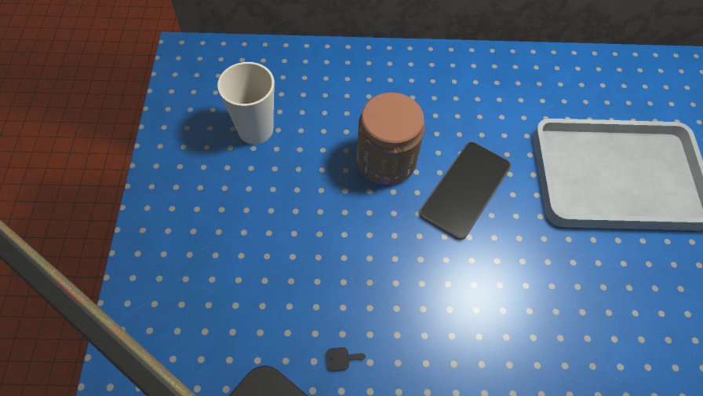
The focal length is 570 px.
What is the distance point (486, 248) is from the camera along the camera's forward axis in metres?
0.782

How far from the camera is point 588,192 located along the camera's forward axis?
0.825 metres

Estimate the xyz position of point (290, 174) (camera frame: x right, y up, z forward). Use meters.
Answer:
(-0.088, 0.034, 0.831)

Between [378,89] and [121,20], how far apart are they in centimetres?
140.9

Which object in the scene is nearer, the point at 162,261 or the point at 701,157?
the point at 162,261

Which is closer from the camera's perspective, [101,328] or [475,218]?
[101,328]

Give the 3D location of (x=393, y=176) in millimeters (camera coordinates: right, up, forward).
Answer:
(59, 30, 800)

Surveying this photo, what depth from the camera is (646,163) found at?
33.53 inches

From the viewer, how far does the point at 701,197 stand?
2.694ft

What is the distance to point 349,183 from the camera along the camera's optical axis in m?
0.826

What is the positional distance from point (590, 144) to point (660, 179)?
110 millimetres

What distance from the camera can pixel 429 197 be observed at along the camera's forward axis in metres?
0.809

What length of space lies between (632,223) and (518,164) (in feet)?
0.573

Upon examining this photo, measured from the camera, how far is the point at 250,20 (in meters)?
1.086

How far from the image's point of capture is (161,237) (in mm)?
777

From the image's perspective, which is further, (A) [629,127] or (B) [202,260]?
(A) [629,127]

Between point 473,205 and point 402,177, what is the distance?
106 millimetres
